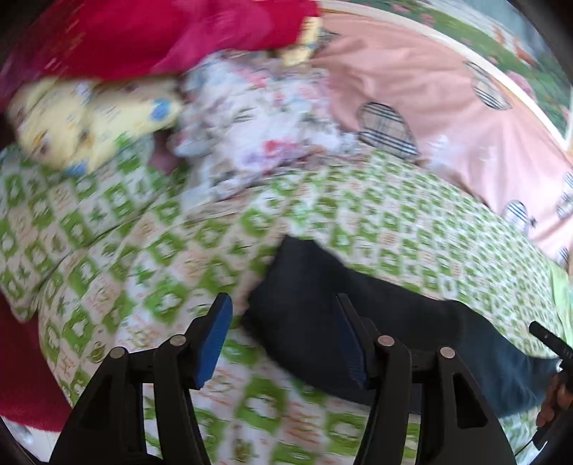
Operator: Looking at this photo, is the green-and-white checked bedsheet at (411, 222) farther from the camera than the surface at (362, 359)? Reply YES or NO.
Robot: YES
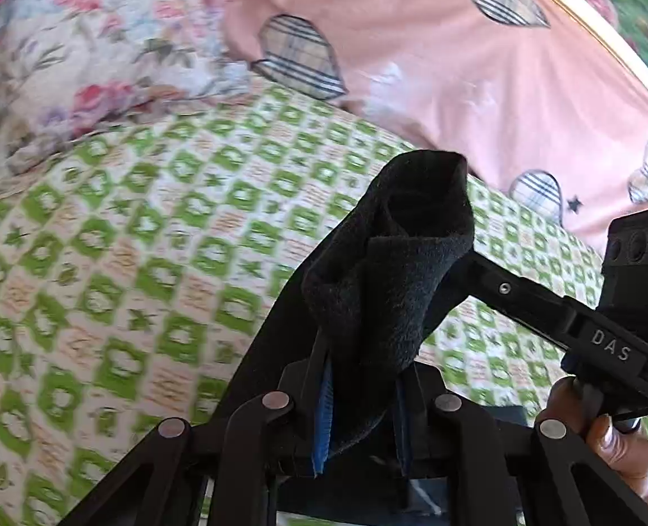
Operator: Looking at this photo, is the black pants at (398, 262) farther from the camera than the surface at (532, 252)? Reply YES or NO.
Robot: NO
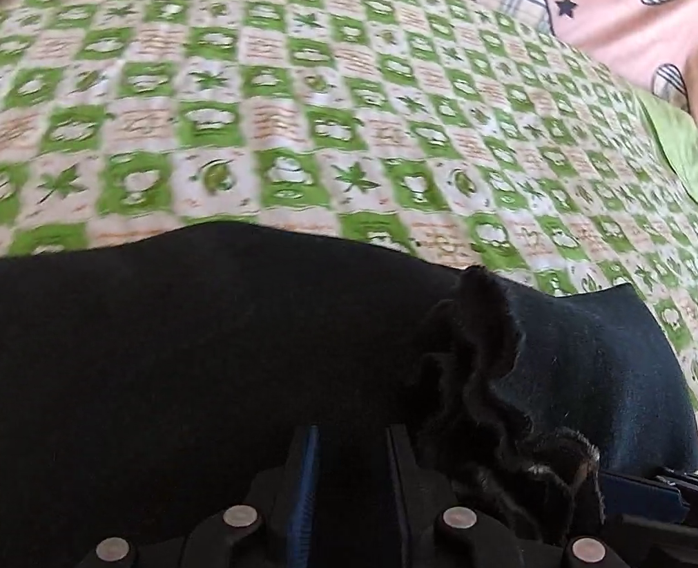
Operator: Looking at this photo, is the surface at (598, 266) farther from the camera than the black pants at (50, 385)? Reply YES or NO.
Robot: YES
